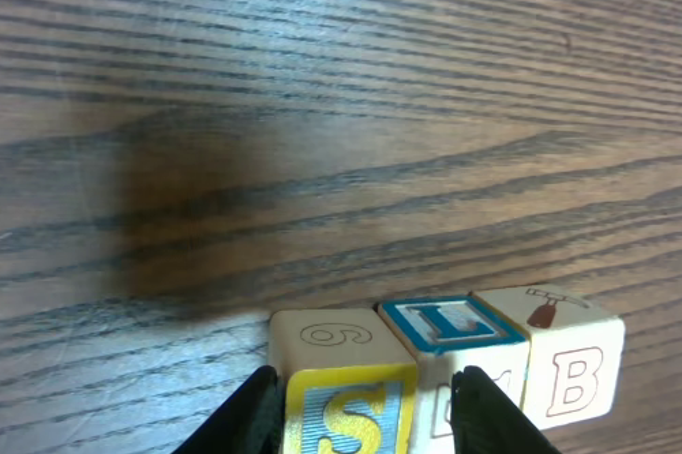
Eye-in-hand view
State whether the whitish block at x=574, y=333 appears left or right of the gripper.
right
How far past the fingertips, in the pointing direction, is the whitish block at x=574, y=333 in inches?
0.8 inches
Depth of the yellow-faced block at x=338, y=356 from the viewer in inches?
3.9 inches
